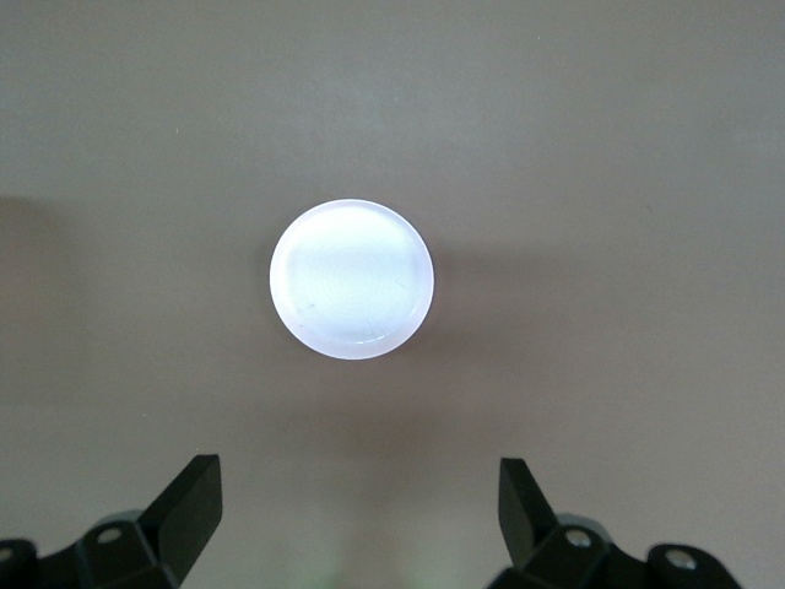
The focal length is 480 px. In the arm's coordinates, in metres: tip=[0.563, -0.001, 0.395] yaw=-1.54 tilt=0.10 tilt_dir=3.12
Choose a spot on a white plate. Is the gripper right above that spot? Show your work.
White plate: at (352, 277)
Where the gripper would land: (384, 274)
Gap right in the image ≈ -0.037 m
Gap up in the image ≈ -0.004 m
Image right, in the arm's axes = (cos(yaw), sin(yaw)) = (cos(-1.54), sin(-1.54)) = (0.031, -1.000)
Image up, in the arm's axes = (-sin(yaw), cos(yaw)) = (1.000, 0.031)
Move = gap right × image right + gap up × image up = -0.037 × (0.031, -1.000) + (-0.004) × (1.000, 0.031) = (-0.005, 0.037) m
Target = tip + move = (0.563, -0.001) + (-0.005, 0.037) = (0.558, 0.036) m
Length of the move = √((-0.005)² + 0.037²) = 0.037 m
Lined up (within 0.02 m)? 0.037 ≥ 0.02, so no
